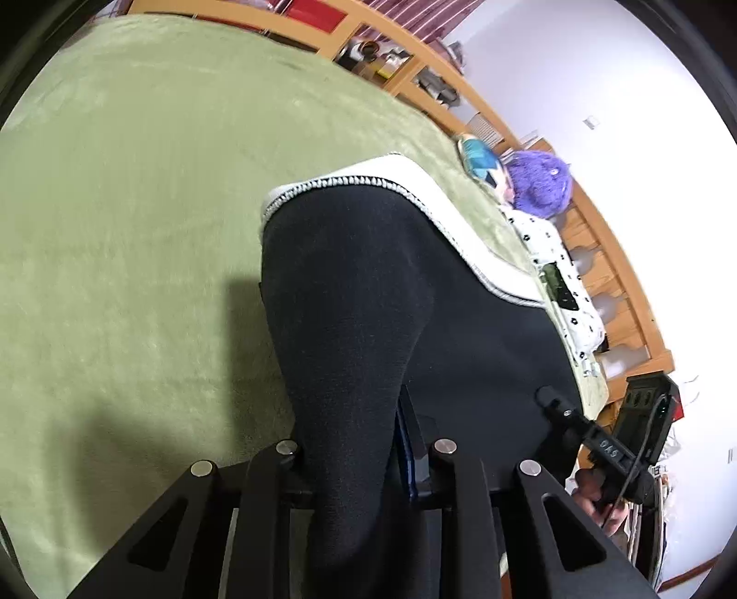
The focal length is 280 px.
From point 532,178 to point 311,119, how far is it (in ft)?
3.61

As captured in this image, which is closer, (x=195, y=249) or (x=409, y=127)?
(x=195, y=249)

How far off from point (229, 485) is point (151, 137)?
30.3 cm

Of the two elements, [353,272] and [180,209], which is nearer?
[353,272]

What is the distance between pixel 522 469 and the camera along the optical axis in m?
0.06

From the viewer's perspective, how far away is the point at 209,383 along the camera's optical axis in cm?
14.2

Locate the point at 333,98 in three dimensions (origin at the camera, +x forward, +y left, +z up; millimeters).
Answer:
(466, 64, 471)

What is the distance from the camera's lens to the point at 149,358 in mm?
124

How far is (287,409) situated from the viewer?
0.17 meters

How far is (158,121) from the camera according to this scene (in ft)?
0.61

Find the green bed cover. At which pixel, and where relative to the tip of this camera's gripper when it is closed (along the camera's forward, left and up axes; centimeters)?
(138,231), offset (1.5, 15.7, 9.7)

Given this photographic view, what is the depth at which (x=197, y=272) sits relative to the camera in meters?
0.17

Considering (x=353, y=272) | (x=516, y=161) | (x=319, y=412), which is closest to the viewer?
(x=319, y=412)

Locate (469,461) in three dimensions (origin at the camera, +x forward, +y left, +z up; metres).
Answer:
(0.071, -0.031, -0.041)

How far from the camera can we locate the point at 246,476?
6.5 centimetres

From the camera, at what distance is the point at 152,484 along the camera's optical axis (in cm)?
9.6

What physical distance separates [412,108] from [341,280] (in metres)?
1.03

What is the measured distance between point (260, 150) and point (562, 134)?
63.88 inches
